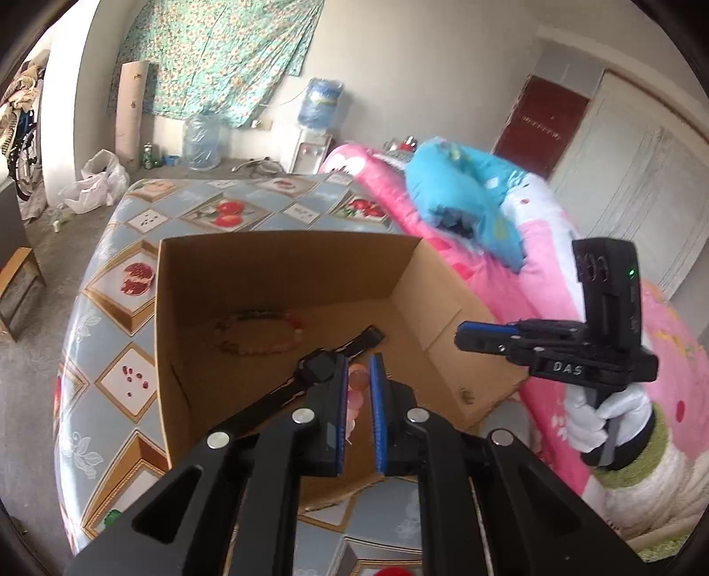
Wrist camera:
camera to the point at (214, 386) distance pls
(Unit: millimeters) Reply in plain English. From where the picture was taken, the point at (214, 386) is about 224 mm away.
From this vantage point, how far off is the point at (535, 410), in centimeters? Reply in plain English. The point at (535, 410) is at a depth of 32.6 cm.
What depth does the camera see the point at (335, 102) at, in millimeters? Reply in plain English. From the viewpoint of this photo, the point at (335, 102) is 1502 mm away.
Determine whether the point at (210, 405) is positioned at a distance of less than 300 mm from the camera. yes
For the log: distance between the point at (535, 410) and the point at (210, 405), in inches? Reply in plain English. The actual distance between the point at (535, 410) and the point at (210, 405) is close to 17.0 in.
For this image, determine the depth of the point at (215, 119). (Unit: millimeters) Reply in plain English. Along the camera's viewing axis, the point at (215, 119) is 1343 mm out.
